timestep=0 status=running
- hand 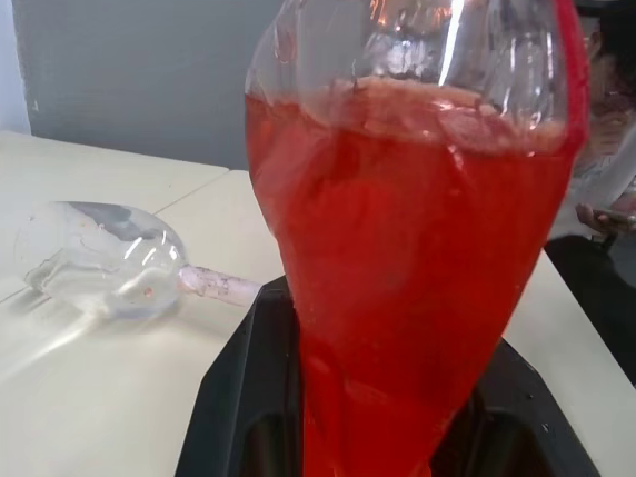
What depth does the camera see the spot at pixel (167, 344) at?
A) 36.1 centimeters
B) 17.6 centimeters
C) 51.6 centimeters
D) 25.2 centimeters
D
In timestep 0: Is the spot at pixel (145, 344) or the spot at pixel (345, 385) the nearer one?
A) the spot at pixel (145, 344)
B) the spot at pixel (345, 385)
B
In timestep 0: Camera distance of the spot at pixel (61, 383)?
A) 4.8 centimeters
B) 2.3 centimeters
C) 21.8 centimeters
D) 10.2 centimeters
C
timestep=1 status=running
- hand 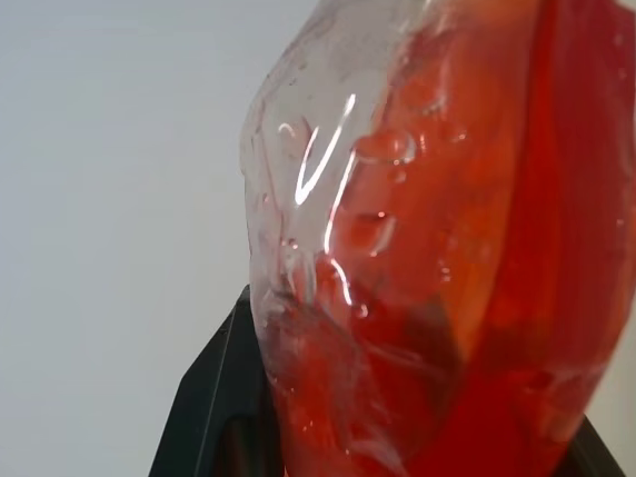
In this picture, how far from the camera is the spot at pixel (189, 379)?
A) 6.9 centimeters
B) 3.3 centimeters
A
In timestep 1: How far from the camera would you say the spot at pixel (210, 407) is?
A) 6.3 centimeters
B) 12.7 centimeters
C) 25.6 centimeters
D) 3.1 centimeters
A
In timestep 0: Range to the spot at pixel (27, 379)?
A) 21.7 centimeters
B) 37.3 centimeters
A
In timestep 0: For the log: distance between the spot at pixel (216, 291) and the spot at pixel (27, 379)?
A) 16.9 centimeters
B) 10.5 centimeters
B
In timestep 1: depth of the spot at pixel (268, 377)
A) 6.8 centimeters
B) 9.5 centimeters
A
